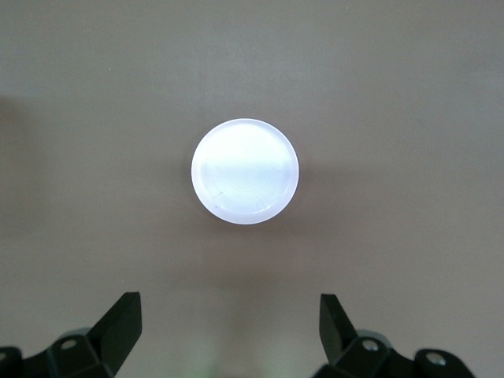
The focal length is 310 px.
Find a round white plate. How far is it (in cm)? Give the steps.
Location: (246, 167)
Endpoints: (191, 171), (298, 171)
Span in the image = 298 - 191 = 107 px
Real span ≈ 18.2 cm
Distance from the camera = focal length × real span / span in the image = 310 × 18.2 / 107 = 52.7 cm
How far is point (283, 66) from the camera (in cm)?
49.9
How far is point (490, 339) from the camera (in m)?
0.618
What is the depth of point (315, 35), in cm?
48.8
